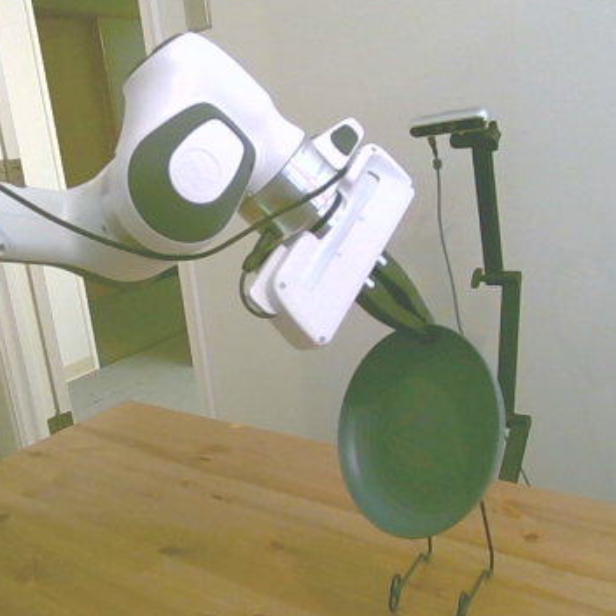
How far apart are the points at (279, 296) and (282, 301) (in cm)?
0.5
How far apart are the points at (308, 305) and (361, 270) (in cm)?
6.5
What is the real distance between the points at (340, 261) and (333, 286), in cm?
2.3
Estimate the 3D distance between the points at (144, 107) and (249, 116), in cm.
8.1
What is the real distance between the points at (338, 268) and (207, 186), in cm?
15.1
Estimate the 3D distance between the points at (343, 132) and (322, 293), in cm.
13.9
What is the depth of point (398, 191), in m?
0.624
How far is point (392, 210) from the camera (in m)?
0.617
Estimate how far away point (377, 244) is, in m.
0.603
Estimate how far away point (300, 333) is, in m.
0.559
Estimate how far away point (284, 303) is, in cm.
54.8
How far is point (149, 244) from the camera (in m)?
0.499
